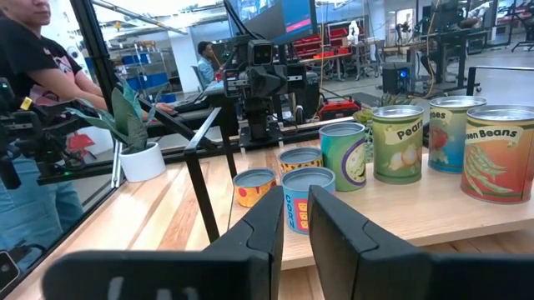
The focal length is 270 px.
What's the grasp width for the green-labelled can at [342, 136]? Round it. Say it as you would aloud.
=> six centimetres
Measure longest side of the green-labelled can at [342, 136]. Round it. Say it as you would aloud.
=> ten centimetres
